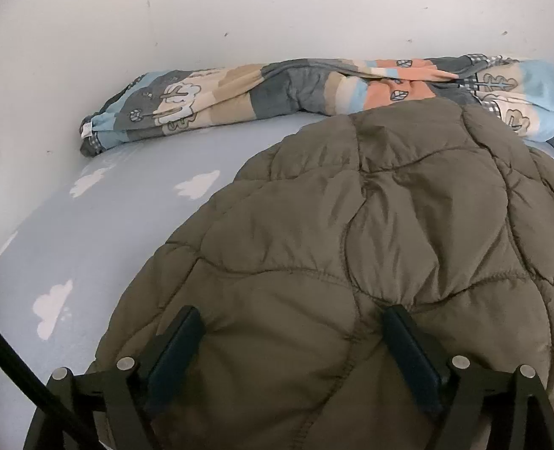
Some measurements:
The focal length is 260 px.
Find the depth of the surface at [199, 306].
Depth: 0.119 m.
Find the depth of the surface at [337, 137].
Depth: 0.200 m.
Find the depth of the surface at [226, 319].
Depth: 0.109 m.
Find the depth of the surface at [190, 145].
Depth: 0.569 m.
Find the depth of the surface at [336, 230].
Depth: 0.129 m.
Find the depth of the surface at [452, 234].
Depth: 0.100 m.
